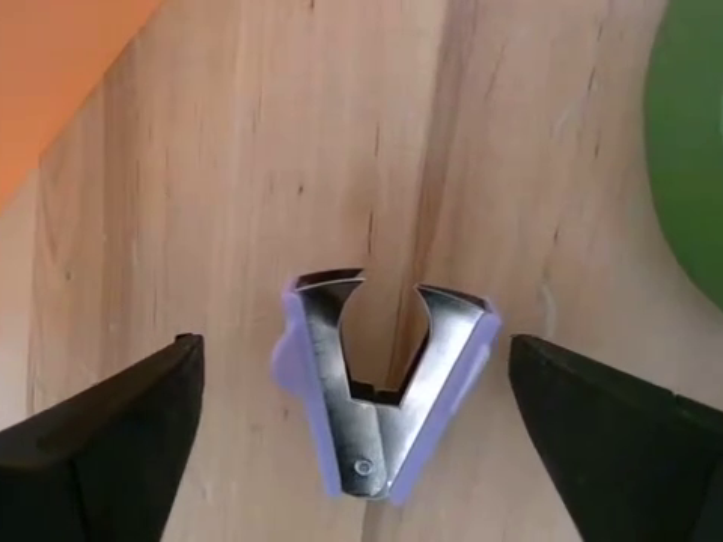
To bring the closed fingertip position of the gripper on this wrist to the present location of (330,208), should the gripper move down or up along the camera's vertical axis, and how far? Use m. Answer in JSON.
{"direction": "up", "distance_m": 0.034}

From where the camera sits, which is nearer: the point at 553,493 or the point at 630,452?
the point at 630,452

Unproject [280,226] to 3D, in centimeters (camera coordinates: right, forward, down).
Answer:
(-1.8, 10.5, -1.0)

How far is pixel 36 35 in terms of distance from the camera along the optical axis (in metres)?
0.101

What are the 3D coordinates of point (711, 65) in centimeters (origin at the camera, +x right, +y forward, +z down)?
(5.7, 8.5, -3.4)

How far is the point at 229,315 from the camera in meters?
0.107

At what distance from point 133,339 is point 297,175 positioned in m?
0.053

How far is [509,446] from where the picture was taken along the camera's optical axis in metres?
0.110

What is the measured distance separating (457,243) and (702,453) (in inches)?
2.16

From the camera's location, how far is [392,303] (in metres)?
0.106

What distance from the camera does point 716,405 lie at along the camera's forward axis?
0.364ft

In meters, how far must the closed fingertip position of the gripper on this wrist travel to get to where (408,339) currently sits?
0.011

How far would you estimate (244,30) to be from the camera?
10.2 centimetres

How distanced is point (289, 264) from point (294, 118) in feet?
0.102

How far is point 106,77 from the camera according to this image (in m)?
0.103

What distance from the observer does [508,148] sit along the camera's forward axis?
0.103m

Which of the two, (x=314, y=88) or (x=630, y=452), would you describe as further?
(x=314, y=88)

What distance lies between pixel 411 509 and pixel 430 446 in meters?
0.026

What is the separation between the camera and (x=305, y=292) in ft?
0.288

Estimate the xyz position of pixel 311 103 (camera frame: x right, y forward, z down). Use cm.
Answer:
(-1.1, 10.3, -3.5)

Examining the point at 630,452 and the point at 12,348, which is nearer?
the point at 630,452

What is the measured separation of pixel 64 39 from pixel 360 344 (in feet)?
0.309

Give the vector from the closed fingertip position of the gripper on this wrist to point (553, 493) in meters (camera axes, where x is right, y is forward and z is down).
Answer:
(0.043, 0.003, 0.030)

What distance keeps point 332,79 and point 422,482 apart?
9.2cm

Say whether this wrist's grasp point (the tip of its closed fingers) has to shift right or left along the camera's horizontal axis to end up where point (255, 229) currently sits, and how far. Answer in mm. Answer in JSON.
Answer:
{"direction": "left", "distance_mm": 24}
